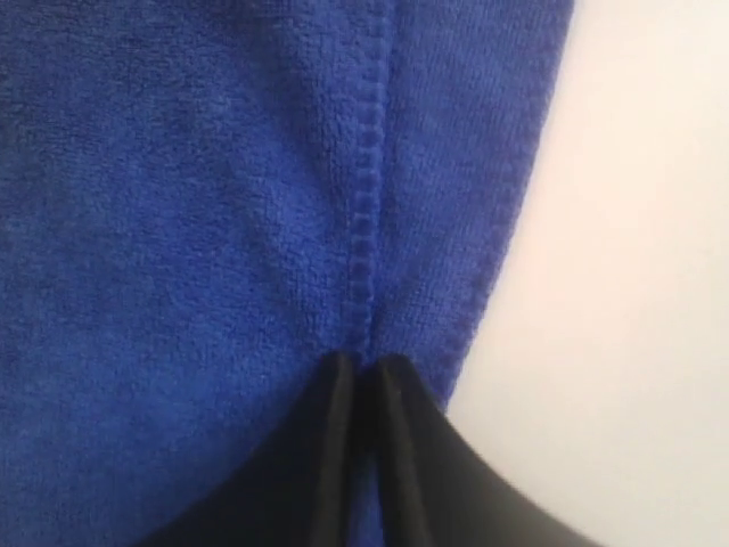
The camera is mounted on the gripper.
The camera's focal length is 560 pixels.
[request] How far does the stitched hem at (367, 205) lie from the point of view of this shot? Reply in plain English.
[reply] Depth: 10.7 centimeters.
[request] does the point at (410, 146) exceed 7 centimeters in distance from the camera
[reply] yep
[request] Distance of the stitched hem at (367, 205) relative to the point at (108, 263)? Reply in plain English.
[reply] Just about 5.0 centimeters.
